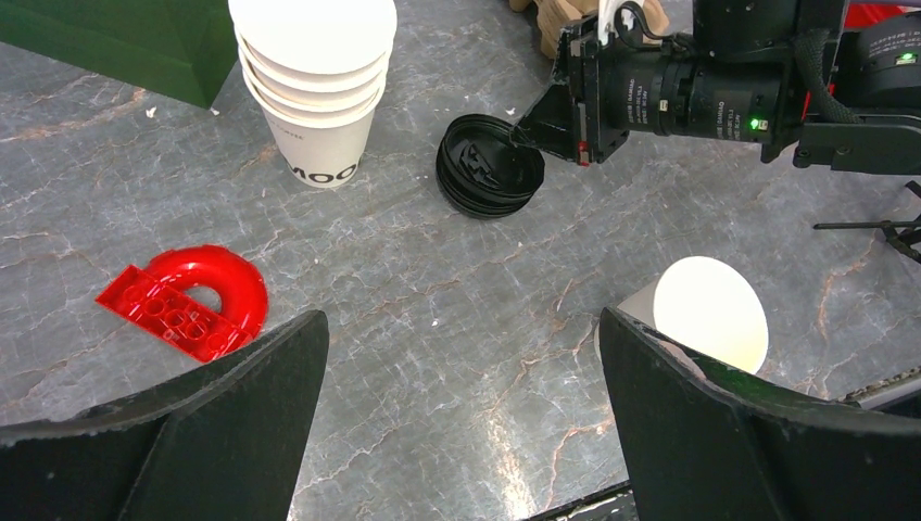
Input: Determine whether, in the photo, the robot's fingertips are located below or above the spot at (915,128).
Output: below
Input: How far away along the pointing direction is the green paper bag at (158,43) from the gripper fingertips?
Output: 25.0 cm
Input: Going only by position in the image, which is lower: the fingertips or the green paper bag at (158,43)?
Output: the fingertips
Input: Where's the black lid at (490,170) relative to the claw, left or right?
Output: right
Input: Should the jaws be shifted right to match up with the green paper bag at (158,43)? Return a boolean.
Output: false
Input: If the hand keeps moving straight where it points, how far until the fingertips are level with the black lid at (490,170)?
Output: 23.5 cm
